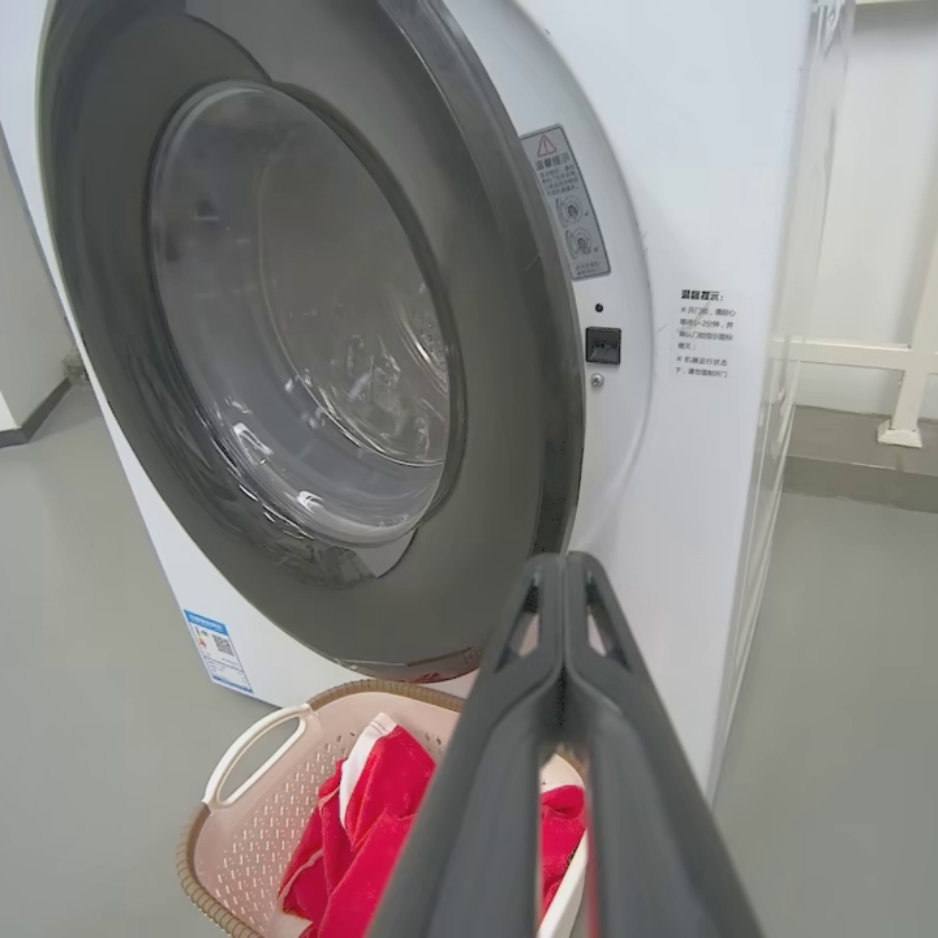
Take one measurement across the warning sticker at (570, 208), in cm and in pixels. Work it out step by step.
Real span ≈ 8.7 cm
Opposite edges: (540, 129), (596, 276)
Span in pixels = √((596 - 540)² + (276 - 129)²) = 157 px
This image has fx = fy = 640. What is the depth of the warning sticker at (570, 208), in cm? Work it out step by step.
Distance = focal length · real span / span in pixels = 640 · 8.7 / 157 = 35.5 cm
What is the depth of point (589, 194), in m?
0.366
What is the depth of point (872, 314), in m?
1.250
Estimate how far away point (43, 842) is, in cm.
66.3
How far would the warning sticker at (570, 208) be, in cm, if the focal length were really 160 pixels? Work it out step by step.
Distance = focal length · real span / span in pixels = 160 · 8.7 / 157 = 8.9 cm
